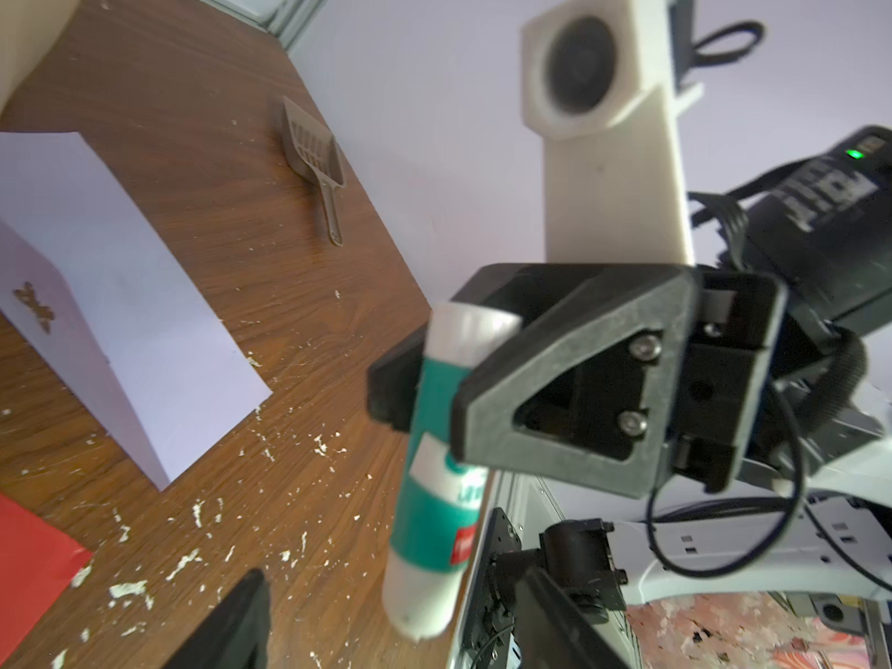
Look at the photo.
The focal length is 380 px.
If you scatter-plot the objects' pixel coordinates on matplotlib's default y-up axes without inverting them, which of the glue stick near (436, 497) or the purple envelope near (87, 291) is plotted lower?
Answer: the purple envelope
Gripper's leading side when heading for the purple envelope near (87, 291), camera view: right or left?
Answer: left
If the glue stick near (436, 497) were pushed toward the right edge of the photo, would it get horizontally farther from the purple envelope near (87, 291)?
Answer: yes
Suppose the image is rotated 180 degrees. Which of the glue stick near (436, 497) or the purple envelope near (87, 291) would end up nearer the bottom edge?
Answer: the purple envelope
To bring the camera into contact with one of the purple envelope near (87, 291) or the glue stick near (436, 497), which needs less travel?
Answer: the glue stick
